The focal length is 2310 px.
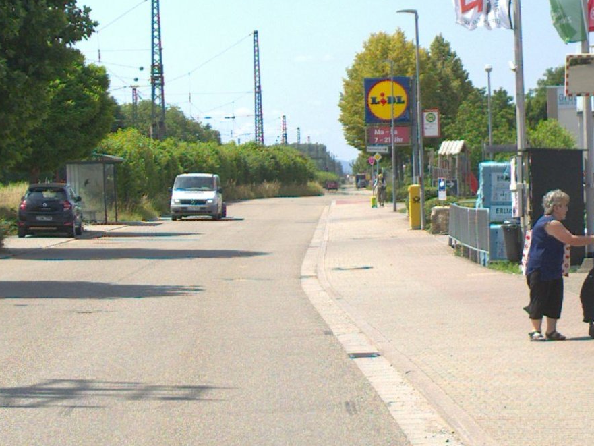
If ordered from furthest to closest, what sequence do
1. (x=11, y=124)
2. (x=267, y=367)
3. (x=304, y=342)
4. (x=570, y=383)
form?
(x=11, y=124) > (x=304, y=342) > (x=267, y=367) > (x=570, y=383)

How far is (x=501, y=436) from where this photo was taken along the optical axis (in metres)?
14.1

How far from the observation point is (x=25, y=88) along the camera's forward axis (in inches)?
2087

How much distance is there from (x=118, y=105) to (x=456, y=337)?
47.9 m

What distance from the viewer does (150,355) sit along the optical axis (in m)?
21.6

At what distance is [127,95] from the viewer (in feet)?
234

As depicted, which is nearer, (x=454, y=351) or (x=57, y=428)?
(x=57, y=428)

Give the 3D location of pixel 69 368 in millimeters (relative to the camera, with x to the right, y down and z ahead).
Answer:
(-1988, 1254, 20087)

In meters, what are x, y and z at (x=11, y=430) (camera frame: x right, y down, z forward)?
(-1.85, 1.33, 14.89)

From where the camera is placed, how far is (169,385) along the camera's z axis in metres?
18.3

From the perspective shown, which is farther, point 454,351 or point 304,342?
point 304,342

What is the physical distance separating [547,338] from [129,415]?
7837 mm

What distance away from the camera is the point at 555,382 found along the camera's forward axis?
701 inches

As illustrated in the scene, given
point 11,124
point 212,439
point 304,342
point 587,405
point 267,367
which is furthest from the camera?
point 11,124

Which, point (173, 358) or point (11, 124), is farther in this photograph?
point (11, 124)

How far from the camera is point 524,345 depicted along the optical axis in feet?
71.2

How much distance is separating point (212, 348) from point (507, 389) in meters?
5.71

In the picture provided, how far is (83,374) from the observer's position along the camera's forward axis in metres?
19.3

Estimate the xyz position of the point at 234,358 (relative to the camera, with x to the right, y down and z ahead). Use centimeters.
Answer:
(-57, 122, 2103)

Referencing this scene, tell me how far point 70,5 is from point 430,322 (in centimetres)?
2828

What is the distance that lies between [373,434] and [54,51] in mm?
40223

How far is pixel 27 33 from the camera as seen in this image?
175 ft

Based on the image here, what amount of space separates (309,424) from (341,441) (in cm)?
114
